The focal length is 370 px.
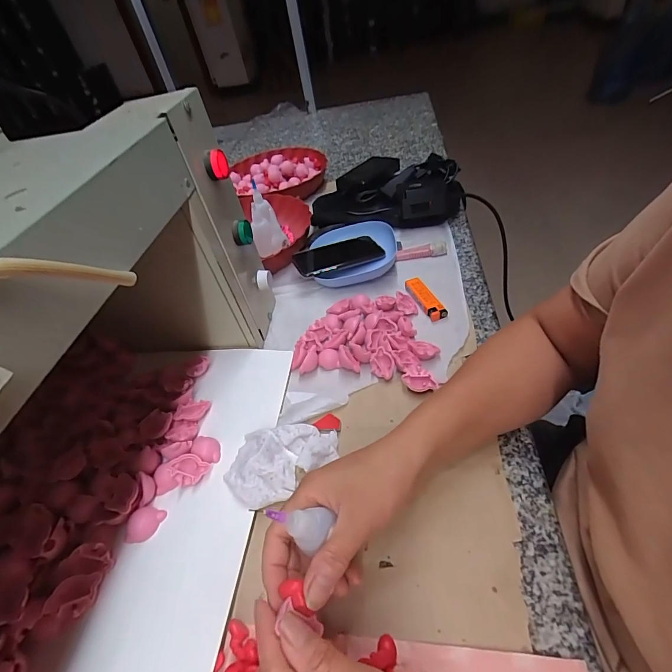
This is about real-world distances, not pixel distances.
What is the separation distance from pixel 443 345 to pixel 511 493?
173 millimetres

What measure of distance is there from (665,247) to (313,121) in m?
1.181

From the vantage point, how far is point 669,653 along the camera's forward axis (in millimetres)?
192

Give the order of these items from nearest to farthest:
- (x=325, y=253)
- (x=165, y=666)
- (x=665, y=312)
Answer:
(x=665, y=312) → (x=165, y=666) → (x=325, y=253)

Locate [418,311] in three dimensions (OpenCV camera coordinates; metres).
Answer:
(0.110, -0.032, 0.489)

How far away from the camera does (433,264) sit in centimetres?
55.4

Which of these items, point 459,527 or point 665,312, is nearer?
point 665,312

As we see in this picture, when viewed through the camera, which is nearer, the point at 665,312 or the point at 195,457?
the point at 665,312

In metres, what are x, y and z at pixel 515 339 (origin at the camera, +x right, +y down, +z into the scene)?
(0.171, 0.004, 0.352)

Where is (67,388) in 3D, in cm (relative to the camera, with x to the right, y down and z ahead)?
(-33.3, 6.5, 45.8)

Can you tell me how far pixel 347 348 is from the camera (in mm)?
448

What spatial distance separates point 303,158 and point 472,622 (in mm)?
868

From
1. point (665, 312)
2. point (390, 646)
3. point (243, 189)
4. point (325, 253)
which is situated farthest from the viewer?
point (243, 189)

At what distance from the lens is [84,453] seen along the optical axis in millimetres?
359

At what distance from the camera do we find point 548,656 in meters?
0.245

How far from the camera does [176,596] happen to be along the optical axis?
1.055ft

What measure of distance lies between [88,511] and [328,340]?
30.0 cm

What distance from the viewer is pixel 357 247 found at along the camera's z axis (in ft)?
1.958

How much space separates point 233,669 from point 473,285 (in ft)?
1.560

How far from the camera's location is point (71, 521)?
1.082 feet

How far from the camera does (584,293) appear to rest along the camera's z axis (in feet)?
0.971

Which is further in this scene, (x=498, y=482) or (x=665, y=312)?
(x=498, y=482)

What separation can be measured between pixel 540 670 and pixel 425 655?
2.86 inches
